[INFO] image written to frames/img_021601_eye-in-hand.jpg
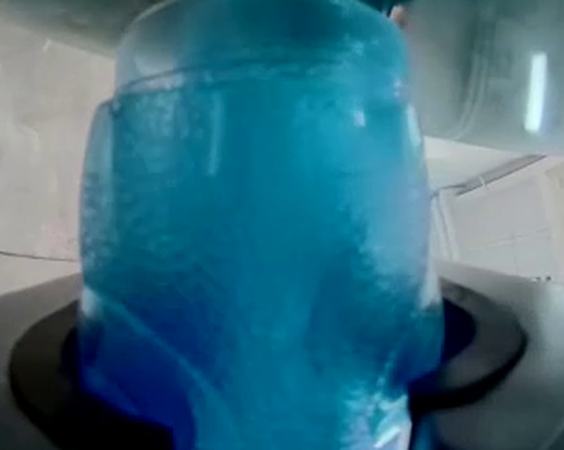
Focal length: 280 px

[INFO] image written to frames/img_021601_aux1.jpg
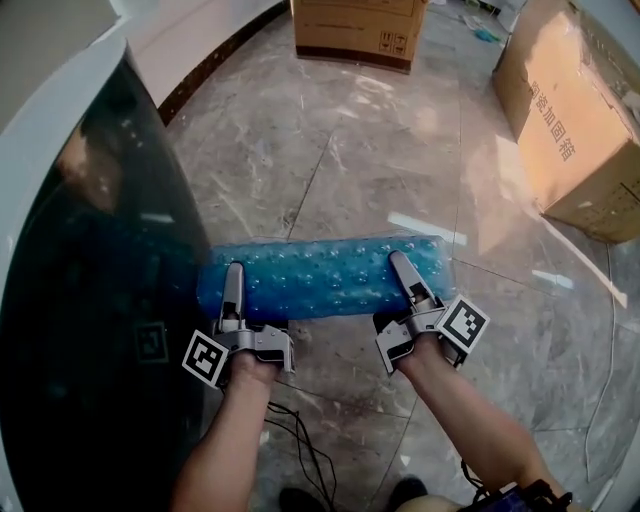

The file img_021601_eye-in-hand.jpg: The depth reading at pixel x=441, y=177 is 2.14 metres.
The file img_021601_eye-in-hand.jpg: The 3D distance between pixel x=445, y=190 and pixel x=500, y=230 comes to 0.71 metres.
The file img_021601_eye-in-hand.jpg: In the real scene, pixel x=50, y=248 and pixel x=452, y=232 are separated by 3.68 metres, point to point.
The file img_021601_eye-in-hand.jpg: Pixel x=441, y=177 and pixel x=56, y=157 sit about 2.48 metres from each other.
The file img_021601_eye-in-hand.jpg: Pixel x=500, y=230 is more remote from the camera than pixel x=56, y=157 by 2.30 metres.
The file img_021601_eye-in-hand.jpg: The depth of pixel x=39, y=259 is 0.20 metres.
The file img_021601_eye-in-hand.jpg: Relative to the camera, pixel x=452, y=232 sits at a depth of 3.15 metres.
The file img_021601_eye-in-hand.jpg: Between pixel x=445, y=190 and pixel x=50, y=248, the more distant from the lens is pixel x=445, y=190.
